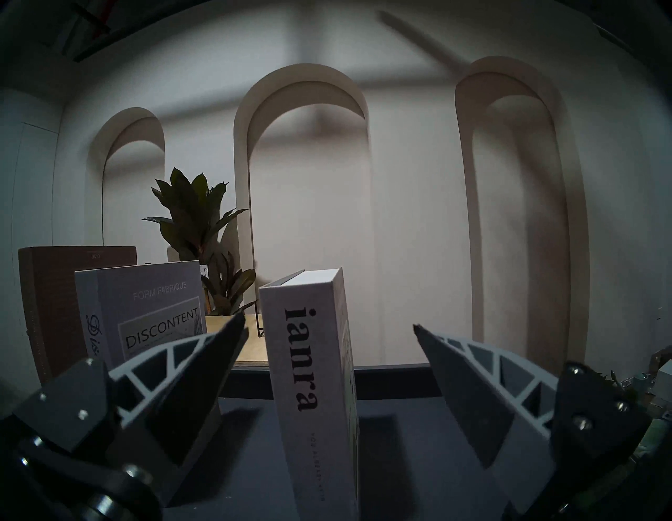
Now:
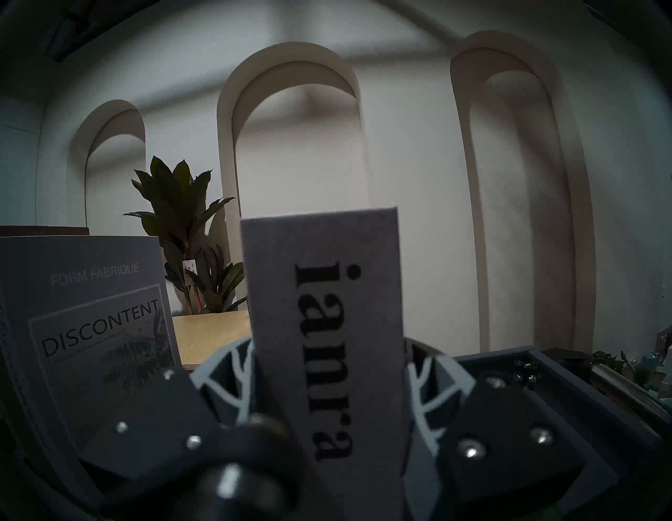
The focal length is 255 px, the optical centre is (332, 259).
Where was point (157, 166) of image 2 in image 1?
[177, 177]
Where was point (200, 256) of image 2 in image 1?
[212, 262]
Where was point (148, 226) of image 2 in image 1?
[165, 232]
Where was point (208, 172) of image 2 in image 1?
[223, 185]
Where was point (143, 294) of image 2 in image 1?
[188, 304]
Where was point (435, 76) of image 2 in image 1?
[440, 100]
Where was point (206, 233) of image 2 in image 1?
[218, 241]
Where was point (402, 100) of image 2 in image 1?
[407, 124]
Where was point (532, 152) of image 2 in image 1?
[531, 175]
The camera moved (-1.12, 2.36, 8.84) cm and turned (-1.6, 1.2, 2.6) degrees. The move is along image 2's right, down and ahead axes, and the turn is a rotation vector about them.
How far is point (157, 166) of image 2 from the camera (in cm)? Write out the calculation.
Same point in image 1: (177, 177)
Lens distortion: too large to triangulate
Estimated depth ≈ 104.7 cm
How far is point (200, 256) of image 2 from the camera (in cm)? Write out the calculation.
Same point in image 1: (212, 262)
Lens distortion: small
Without the rotation = (212, 262) rotated by (1.6, -1.2, -2.6) degrees = (206, 260)
Disparity in x = 206 - 200 = 6 px, too small to triangulate
Estimated depth ≈ 129.5 cm
